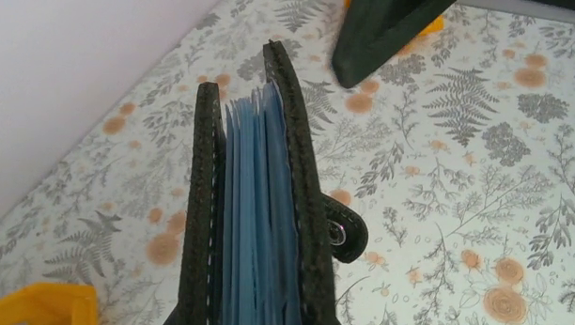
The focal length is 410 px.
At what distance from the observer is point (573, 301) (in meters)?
0.453

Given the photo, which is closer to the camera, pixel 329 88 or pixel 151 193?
pixel 151 193

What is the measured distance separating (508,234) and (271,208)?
0.516 m

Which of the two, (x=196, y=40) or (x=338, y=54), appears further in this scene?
(x=196, y=40)

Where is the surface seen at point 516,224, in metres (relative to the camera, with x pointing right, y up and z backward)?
(0.268, -0.072, -0.508)

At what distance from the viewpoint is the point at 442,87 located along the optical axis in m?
0.646

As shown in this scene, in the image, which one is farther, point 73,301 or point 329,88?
point 329,88

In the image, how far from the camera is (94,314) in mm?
455

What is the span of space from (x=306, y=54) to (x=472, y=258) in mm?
424

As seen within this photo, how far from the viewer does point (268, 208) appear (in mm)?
61

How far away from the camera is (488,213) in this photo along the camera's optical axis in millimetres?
519

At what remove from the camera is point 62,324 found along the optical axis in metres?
0.477

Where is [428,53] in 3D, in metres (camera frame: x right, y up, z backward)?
(0.231, 0.181, -0.695)

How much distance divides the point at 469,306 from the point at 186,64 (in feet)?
1.927

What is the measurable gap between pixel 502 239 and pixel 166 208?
16.75 inches

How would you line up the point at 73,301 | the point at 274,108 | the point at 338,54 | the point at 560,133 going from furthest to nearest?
the point at 560,133, the point at 73,301, the point at 338,54, the point at 274,108

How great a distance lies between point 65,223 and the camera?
22.25 inches

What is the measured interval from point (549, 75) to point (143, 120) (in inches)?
25.01

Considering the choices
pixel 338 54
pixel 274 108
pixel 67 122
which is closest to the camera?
pixel 274 108

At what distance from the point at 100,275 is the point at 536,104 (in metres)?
0.648

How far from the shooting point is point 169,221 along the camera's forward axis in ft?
1.812

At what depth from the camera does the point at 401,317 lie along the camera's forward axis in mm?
457

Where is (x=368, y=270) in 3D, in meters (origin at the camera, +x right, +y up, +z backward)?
(0.093, -0.127, -0.489)
